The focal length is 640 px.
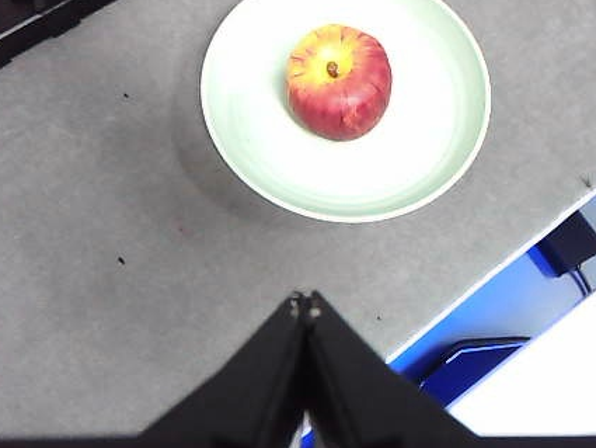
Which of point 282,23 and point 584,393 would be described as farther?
point 282,23

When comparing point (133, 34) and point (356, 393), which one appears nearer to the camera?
point (356, 393)

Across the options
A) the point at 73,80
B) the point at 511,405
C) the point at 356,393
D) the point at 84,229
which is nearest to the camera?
the point at 356,393

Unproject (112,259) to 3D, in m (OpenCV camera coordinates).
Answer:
(-0.121, 0.023, 0.420)

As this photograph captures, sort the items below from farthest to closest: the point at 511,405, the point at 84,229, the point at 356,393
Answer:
the point at 84,229 > the point at 511,405 > the point at 356,393

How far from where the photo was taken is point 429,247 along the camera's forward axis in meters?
0.425

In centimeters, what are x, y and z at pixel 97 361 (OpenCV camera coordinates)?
(-12.3, 8.4, 40.1)

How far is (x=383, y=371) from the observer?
95 mm

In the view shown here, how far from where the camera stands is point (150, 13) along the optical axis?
0.477m

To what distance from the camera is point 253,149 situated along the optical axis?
439mm

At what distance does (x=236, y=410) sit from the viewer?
0.086 m

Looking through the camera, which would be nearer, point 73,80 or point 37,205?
point 37,205

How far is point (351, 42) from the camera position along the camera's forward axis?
1.319 feet

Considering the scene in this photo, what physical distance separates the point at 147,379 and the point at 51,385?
0.058 m

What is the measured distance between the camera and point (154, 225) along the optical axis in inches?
16.83

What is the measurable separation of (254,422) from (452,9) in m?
0.459

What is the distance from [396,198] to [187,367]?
0.172 meters

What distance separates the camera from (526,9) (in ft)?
1.581

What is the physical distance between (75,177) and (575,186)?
1.128 feet

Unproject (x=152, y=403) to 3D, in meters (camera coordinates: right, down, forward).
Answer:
(-0.088, 0.108, 0.394)

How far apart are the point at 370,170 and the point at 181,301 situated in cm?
15.3

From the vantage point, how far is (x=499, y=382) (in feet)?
1.317

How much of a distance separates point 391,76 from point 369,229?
0.340 feet
